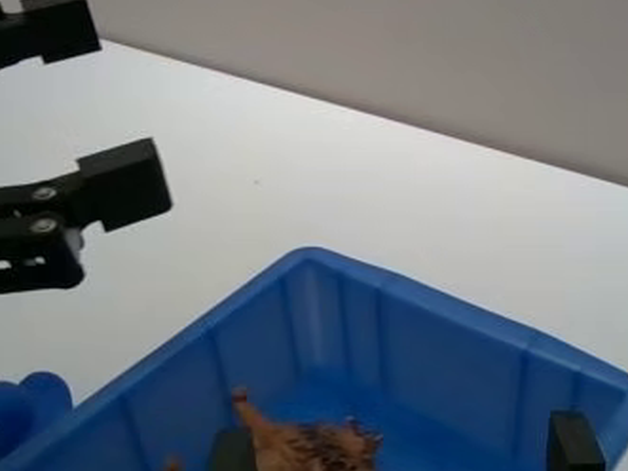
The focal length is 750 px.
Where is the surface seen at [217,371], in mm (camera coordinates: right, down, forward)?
(-42, 60, 336)

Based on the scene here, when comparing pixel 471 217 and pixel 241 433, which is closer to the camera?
pixel 241 433

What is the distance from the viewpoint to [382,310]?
342 mm

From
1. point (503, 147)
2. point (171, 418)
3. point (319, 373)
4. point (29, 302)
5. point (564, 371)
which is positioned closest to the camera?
point (564, 371)

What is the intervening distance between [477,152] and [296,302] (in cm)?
26.2

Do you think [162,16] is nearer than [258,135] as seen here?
No

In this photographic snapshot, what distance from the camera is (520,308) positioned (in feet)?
1.391

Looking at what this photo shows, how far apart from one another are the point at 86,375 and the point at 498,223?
0.892 ft

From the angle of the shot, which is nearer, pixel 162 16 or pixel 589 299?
pixel 589 299

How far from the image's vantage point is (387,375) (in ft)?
1.196

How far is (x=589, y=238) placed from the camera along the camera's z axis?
0.469m

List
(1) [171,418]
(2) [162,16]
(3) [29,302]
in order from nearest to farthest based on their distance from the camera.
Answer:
(1) [171,418] → (3) [29,302] → (2) [162,16]

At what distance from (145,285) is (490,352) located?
249mm

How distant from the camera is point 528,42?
0.526 meters

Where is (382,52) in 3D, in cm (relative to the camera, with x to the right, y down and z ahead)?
(5.7, -15.1, 61.8)

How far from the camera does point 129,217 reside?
18.3 cm

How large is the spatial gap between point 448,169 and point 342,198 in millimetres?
84

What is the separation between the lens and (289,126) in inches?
24.98

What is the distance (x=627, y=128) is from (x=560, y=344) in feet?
0.891

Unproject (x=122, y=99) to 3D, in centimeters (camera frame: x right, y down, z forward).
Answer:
(-17.6, -12.6, 71.3)

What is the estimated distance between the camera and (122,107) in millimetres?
698

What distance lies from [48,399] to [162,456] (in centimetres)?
7.3

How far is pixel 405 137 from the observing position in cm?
60.1
